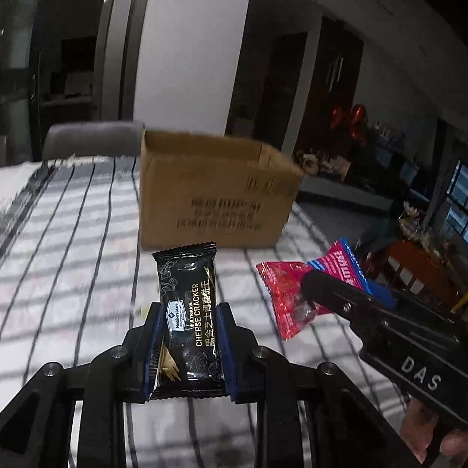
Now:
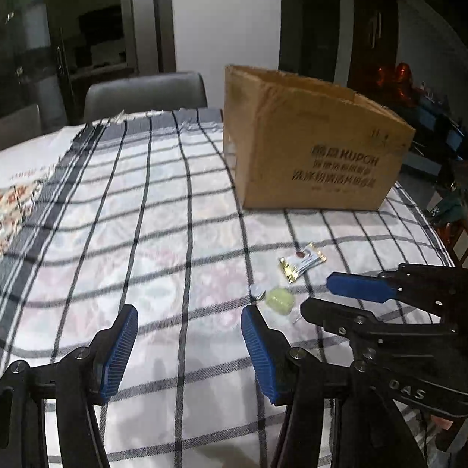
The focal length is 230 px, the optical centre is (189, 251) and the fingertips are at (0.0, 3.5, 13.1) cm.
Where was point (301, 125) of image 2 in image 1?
[179, 185]
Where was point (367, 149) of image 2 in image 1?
[247, 197]
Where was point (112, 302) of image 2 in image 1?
[38, 309]
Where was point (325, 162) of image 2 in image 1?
[205, 211]
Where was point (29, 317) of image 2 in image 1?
out of view
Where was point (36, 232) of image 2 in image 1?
out of view
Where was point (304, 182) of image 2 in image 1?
[188, 228]
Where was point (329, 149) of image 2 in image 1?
[207, 201]
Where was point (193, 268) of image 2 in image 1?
[95, 289]
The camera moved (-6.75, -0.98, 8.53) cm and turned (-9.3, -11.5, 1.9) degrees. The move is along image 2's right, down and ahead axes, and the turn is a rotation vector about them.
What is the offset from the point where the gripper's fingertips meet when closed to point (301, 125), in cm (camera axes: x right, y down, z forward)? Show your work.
In image 1: (179, 185)
Lens distortion: too large to triangulate
Estimated depth ≈ 17.2 cm
Right of the camera ≈ 10.5 cm
Down from the camera ≈ -11.8 cm
Offset = (right, down, depth) - fingertips = (10.5, -11.8, 17.2) - (0.0, 3.5, 13.1) = (10.5, -15.3, 4.1) cm
Between the fingers? no
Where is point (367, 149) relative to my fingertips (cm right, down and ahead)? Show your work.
In image 1: (247, 197)
Lens distortion: too large to triangulate
Estimated depth ≈ 18.3 cm
Right of the camera ≈ 20.3 cm
Down from the camera ≈ -11.7 cm
Offset = (right, down, depth) - fingertips = (20.3, -11.7, 18.3) - (0.0, 3.5, 13.1) = (20.3, -15.2, 5.2) cm
Between the fingers? no
